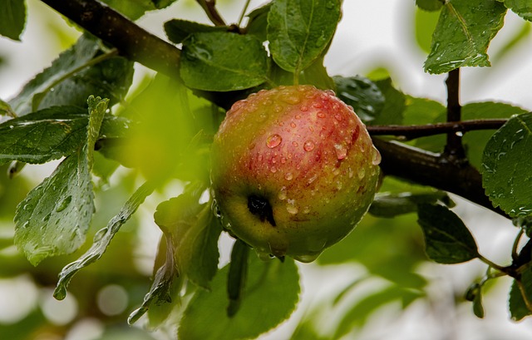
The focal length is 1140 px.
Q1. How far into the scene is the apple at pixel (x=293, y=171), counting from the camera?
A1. Roughly 0.421m

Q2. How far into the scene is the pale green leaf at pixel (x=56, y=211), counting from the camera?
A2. Roughly 0.413m

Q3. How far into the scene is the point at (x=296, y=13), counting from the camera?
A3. Roughly 0.458m

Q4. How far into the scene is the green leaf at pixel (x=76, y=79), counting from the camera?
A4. Roughly 0.523m

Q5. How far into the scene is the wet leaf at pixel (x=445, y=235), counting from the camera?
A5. Roughly 0.503m

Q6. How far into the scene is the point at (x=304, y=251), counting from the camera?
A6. Roughly 0.435m

